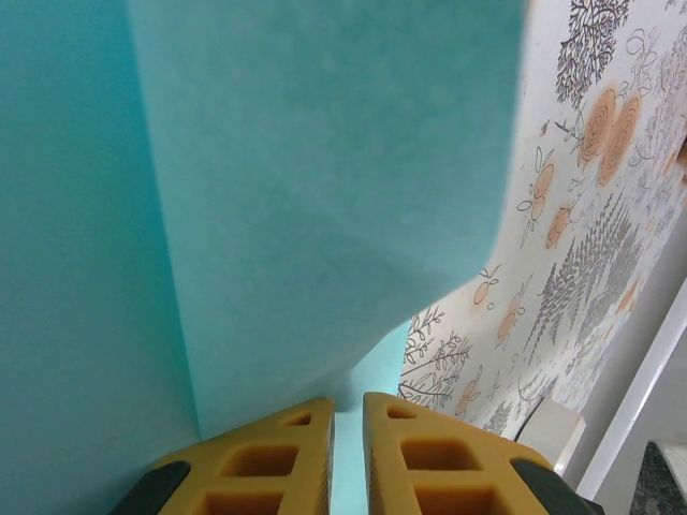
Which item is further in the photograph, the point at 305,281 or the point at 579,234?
the point at 579,234

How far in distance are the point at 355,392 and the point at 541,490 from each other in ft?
0.165

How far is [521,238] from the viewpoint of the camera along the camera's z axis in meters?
0.143

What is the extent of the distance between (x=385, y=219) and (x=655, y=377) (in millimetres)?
727

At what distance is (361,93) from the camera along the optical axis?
0.226 ft

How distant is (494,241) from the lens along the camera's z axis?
0.128 m

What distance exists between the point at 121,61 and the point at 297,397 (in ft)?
0.216

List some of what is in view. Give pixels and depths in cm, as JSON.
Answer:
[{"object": "floral tabletop", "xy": [580, 215], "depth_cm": 18.7}, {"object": "light-blue paper", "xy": [323, 193], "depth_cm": 7.0}]

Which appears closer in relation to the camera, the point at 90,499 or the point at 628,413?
the point at 90,499

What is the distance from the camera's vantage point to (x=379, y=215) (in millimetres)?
82

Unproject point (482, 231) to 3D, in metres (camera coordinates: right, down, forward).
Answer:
(0.041, -0.008, 0.121)

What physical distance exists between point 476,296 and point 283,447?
0.281 feet

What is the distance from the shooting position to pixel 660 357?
611 mm

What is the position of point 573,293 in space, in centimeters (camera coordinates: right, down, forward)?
(13.6, 2.1, 24.3)

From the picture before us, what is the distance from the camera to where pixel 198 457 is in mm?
65

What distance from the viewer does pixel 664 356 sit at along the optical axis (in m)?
0.606

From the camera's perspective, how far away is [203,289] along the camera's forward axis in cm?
6.2

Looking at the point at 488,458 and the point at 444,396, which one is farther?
the point at 444,396
